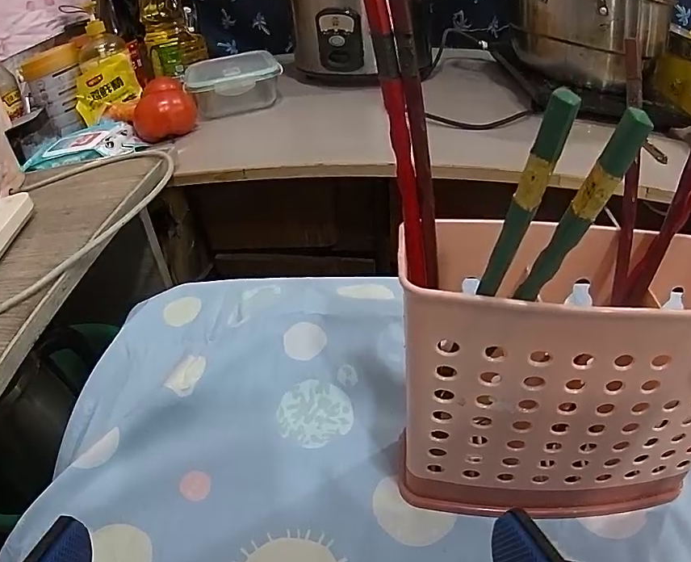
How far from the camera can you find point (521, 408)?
20.3 centimetres

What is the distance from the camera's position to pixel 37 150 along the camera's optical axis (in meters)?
0.647

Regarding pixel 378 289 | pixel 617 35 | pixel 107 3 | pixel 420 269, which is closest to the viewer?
pixel 420 269

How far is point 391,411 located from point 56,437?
41.9 cm

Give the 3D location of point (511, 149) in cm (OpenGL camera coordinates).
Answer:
(20.1, 16.3, -56.6)

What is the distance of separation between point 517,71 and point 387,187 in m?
0.319

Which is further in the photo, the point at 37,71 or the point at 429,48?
the point at 429,48

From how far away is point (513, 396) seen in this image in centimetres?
20.0

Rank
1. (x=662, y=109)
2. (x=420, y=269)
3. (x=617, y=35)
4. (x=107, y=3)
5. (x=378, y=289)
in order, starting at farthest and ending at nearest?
(x=107, y=3), (x=662, y=109), (x=617, y=35), (x=378, y=289), (x=420, y=269)

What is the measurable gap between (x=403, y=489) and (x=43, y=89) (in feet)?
2.572

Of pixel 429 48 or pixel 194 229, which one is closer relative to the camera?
pixel 194 229

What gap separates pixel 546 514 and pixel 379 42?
0.821 ft

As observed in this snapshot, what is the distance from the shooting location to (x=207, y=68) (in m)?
0.742

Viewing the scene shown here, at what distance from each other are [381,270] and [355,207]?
11.6 cm

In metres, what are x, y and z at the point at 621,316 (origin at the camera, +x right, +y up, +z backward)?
(0.104, -0.009, -0.166)

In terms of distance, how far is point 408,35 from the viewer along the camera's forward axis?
0.594ft

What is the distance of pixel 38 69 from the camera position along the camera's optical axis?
643 millimetres

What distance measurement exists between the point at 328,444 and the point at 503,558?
0.204m

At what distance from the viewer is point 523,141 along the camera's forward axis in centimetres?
58.9

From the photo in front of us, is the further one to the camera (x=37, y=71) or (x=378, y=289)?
(x=37, y=71)

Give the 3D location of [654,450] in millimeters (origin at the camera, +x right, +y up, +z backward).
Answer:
(164, -79, -212)

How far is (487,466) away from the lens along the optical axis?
0.231 m

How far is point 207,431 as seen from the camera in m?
0.301
